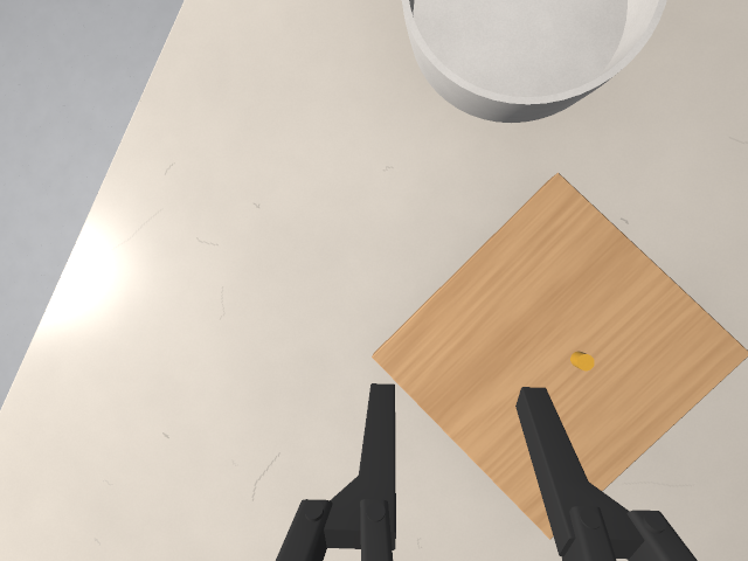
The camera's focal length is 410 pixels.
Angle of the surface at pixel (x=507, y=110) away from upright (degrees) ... 7 deg
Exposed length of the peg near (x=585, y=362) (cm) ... 0.7 cm
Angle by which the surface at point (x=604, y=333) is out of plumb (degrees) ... 90 deg
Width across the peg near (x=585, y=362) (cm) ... 0.7 cm
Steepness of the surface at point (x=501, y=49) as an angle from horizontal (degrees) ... 0 deg
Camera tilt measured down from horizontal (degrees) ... 85 deg
